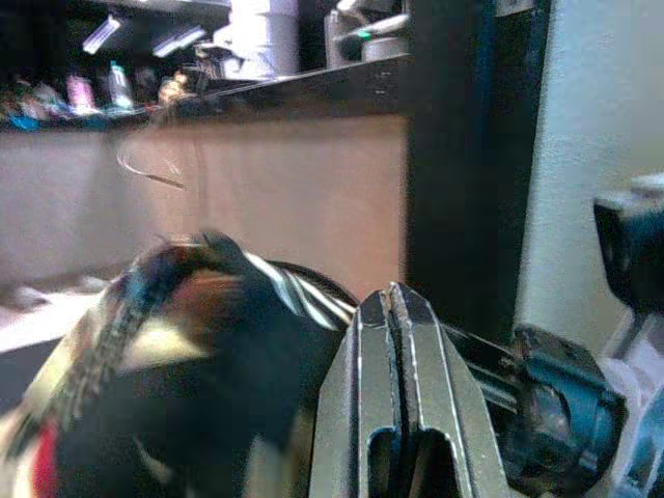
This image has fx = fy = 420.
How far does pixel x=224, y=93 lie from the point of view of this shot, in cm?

It's about 88.0 centimetres away.

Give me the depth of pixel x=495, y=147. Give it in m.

0.385 metres from the camera.

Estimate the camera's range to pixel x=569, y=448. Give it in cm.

Looks like 12.1 centimetres.

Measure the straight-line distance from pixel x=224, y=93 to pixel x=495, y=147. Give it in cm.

I get 66.2 centimetres.

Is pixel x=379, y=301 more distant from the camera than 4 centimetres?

Yep.

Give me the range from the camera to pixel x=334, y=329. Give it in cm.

10.3 centimetres.

